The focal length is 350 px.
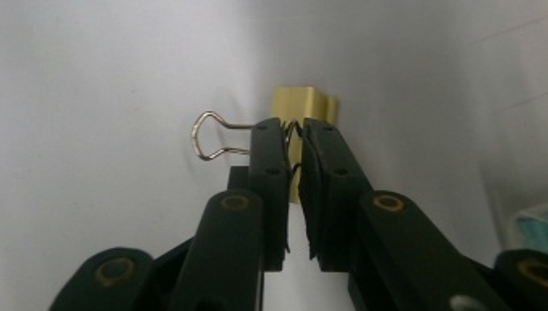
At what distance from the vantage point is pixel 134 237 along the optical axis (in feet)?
0.491

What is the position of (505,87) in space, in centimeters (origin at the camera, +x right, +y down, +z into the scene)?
(9.8, -2.9, 14.9)

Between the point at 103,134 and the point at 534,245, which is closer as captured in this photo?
the point at 534,245

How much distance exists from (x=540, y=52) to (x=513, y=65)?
0.013 meters

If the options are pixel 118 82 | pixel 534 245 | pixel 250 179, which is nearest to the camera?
pixel 250 179

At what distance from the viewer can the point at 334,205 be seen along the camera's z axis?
0.258ft

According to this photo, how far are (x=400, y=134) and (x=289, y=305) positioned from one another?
88mm

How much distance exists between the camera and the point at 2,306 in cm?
15.0

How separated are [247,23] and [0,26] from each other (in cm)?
10.3

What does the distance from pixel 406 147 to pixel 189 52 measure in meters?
0.100

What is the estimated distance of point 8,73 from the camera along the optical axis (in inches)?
5.57

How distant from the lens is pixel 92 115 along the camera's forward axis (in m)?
0.145

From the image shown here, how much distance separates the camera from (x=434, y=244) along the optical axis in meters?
0.062

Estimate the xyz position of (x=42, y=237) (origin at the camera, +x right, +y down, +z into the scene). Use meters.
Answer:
(-0.100, 0.035, 0.148)

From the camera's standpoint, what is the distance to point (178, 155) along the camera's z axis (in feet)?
0.484

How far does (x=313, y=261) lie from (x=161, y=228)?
2.63 inches

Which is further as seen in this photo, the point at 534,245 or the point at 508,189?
the point at 508,189

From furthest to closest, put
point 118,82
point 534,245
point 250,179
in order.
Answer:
point 118,82
point 534,245
point 250,179

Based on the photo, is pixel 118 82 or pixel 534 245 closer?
pixel 534 245

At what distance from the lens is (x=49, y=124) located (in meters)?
0.144

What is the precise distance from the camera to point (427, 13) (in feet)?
0.477

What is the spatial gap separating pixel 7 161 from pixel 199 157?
8.2cm

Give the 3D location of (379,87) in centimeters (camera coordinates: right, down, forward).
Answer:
(4.4, -2.9, 14.8)
